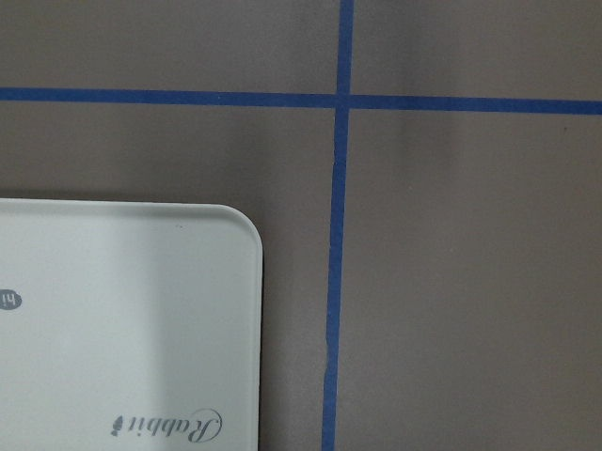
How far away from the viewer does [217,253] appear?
32.8 cm

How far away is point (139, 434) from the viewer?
0.338m

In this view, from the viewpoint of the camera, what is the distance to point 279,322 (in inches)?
13.12

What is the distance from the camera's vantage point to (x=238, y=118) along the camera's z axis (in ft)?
1.066

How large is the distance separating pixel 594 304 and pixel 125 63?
397mm

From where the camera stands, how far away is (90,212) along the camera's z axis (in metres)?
0.329

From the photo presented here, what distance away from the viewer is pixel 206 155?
32.7 cm

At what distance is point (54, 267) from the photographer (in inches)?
13.12

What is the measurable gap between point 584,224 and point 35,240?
1.361 feet

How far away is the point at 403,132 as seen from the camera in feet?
1.055

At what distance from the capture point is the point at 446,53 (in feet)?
1.041

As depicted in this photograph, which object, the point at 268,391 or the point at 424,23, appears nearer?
the point at 424,23

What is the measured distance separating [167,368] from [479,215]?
263 mm

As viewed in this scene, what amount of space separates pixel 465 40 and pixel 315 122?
124 mm

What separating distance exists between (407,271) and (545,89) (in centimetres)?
16.6

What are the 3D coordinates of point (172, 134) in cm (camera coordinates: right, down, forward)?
(-9.7, -6.7, 32.7)

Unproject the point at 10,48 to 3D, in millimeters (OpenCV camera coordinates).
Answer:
(-221, -134, 328)

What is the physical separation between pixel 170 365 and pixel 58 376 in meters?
0.089

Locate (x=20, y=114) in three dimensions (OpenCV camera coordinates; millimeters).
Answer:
(-215, -84, 330)
